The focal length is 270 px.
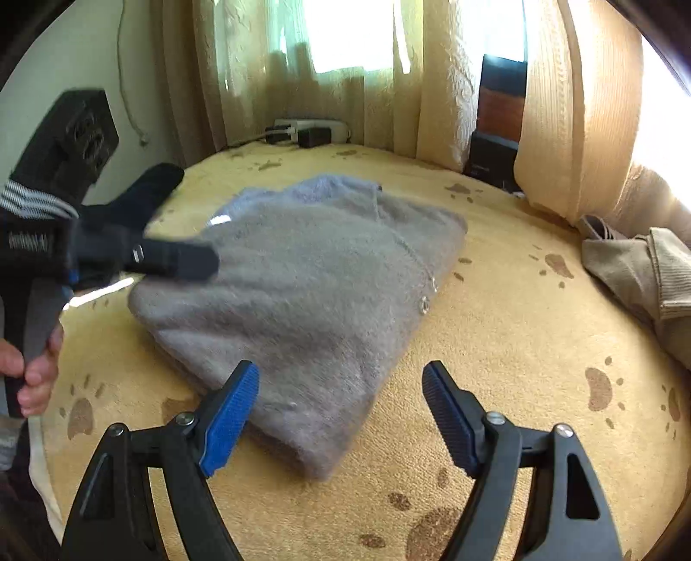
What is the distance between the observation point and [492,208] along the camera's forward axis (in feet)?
1.00

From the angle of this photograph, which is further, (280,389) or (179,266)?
(280,389)

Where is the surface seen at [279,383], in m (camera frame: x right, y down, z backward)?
(-0.031, 0.046, -0.124)

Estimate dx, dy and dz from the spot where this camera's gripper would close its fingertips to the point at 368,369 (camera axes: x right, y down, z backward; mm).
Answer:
(12, 2, 0)

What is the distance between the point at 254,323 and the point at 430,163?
1.391 feet

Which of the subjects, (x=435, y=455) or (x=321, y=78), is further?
(x=321, y=78)

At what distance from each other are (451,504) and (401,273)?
0.468 feet

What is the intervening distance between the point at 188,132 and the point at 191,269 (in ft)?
3.23

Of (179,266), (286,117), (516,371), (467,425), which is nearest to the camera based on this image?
(467,425)

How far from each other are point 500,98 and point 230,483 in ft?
1.76

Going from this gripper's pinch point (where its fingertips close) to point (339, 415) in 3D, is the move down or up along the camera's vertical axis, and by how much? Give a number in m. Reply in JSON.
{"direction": "down", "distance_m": 0.022}

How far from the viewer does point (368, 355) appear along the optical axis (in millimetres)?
131

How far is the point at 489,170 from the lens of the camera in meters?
0.35

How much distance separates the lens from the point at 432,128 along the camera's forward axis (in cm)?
35.3

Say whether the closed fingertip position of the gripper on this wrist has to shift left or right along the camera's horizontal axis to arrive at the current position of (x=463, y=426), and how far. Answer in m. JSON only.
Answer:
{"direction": "right", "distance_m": 0.036}

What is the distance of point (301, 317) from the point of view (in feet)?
0.47

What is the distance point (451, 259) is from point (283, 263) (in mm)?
136

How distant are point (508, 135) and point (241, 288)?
43.8 cm

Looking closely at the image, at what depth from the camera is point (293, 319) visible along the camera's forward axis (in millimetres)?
142

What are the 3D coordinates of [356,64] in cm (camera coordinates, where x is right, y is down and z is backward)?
(2.9, -44.4, -37.4)

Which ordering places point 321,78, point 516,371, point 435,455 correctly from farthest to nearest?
point 321,78
point 516,371
point 435,455

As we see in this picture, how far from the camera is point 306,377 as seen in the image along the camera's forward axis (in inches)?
4.94

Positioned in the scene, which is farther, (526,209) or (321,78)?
(321,78)

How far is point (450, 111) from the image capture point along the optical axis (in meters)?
0.30

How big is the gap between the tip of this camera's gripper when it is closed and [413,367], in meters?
0.05

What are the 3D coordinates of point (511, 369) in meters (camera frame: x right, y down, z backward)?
(0.111, 0.051, -0.142)

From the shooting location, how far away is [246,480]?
109 mm
